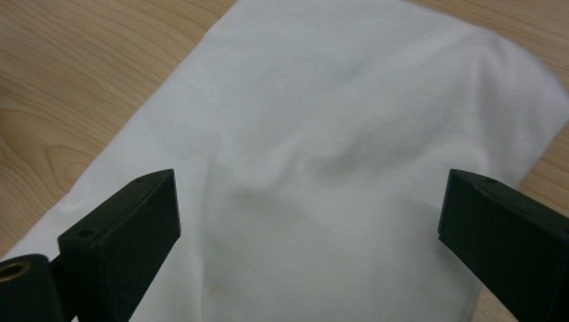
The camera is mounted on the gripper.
point <154, 38> or point <207, 148> farther away: Point <154, 38>
point <486, 239> or point <83, 167> farther away: Point <83, 167>
point <47, 78> or point <236, 256> farther away: Point <47, 78>
point <79, 231> depth: 5.8 cm
Euclidean point <207, 148>–point <83, 167>: 7.6 cm
